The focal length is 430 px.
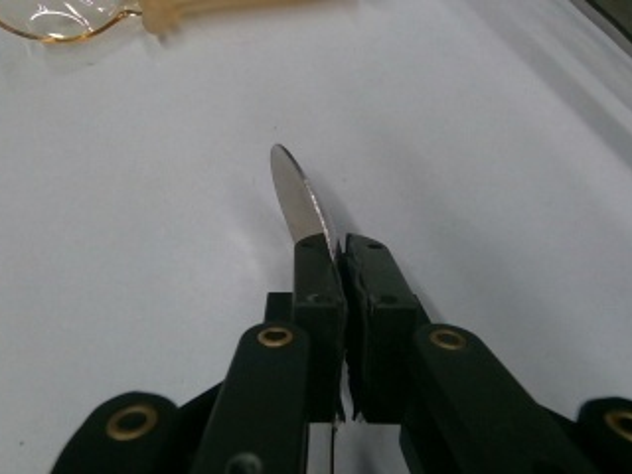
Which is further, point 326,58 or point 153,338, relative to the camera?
point 326,58

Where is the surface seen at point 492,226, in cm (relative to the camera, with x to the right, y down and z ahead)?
(4.9, -0.3, 12.2)

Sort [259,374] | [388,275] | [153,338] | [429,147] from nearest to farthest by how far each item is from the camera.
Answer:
1. [259,374]
2. [388,275]
3. [153,338]
4. [429,147]

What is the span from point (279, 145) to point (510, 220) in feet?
0.23

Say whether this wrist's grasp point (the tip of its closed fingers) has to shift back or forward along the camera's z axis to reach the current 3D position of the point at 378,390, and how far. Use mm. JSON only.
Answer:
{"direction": "back", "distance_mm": 38}

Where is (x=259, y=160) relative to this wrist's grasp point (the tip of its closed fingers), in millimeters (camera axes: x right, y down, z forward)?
(-20, -30, 19)

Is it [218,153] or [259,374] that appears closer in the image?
[259,374]

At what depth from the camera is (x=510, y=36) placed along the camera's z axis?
0.15 metres

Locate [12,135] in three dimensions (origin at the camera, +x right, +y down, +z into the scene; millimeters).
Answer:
(-101, -34, 137)

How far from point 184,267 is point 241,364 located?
0.06 metres

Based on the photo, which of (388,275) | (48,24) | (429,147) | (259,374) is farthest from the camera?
(48,24)

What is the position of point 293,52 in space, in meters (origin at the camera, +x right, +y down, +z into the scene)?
(-0.008, -0.064, 0.148)

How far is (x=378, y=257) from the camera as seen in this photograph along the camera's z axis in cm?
8.9

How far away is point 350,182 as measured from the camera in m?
0.13

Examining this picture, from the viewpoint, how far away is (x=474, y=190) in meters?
0.13

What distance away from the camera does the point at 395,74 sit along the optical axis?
144mm

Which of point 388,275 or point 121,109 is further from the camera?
point 121,109

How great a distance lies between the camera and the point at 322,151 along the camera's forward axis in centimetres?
13.3

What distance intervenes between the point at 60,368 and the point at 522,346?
0.12 meters

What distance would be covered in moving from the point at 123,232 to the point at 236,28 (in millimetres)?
84

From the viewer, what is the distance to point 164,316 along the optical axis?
0.372ft

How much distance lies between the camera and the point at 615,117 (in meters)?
0.14

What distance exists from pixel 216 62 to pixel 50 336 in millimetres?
102

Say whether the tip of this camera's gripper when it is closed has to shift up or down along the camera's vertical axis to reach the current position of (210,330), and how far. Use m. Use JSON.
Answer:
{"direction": "down", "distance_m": 0.018}

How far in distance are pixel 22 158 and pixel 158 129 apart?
0.04 m

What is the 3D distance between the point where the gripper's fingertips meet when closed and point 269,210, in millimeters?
25

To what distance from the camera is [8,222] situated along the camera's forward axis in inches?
4.92
